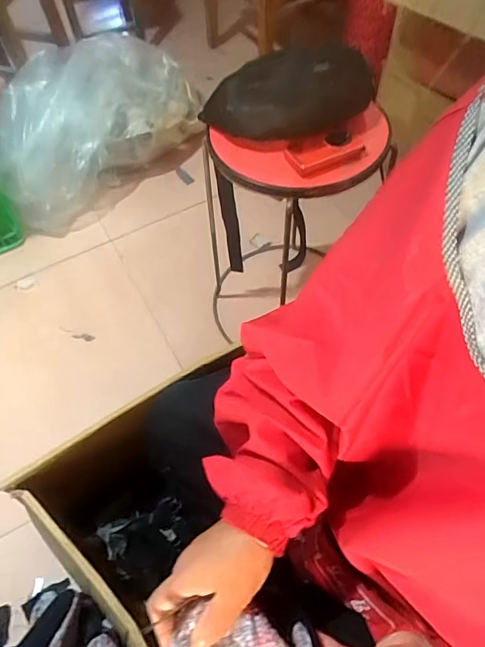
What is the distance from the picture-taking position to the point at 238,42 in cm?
211.1

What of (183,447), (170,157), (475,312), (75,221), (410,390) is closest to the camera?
(475,312)

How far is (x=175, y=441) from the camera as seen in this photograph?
0.635 meters

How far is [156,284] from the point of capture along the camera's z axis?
4.311 ft

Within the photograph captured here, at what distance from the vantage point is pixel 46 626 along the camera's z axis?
63.3 cm

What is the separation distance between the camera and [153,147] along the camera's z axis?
1.407 metres

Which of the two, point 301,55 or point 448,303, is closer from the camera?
point 448,303

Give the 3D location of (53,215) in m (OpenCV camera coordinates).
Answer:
(-0.515, -0.293, 1.284)

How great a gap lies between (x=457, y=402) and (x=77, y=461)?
539 mm

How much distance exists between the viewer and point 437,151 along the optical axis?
0.302 m

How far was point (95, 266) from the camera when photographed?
50.39 inches

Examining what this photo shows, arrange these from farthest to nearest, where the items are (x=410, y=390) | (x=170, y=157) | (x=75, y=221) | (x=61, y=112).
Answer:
(x=170, y=157)
(x=75, y=221)
(x=61, y=112)
(x=410, y=390)

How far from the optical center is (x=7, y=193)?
122.1cm

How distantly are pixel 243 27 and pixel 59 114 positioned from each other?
52.61 inches

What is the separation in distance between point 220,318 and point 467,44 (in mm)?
1018

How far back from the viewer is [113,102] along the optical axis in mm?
1341

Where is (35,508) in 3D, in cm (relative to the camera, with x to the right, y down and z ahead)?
(-28.4, 25.3, 64.7)

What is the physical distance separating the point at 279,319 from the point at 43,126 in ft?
3.402

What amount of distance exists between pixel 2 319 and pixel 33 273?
0.145 m

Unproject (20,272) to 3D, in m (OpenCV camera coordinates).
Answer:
(-0.594, -0.136, 1.260)

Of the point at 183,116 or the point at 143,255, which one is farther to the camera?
the point at 183,116

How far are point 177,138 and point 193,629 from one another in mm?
1354

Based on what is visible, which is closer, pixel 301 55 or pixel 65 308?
pixel 301 55
